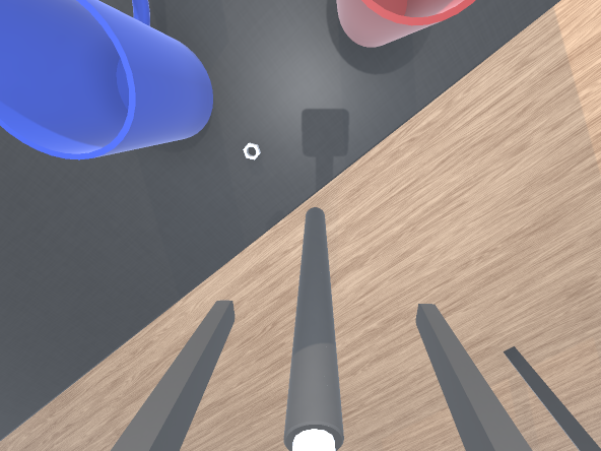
How much approach distance remains between the fingertips and the nut? Give it in cm. No need to be exact. About 17 centimeters.
Next target the mug @ (87, 78): what gripper-frame move gets the fingertips there? Give it in cm. No need to be exact. 17 centimeters to the left, 10 centimeters up, 13 centimeters forward.
If the end effector travels 10 centimeters straight along where it's pointed, does it stop short of point (132, 182)? Yes.
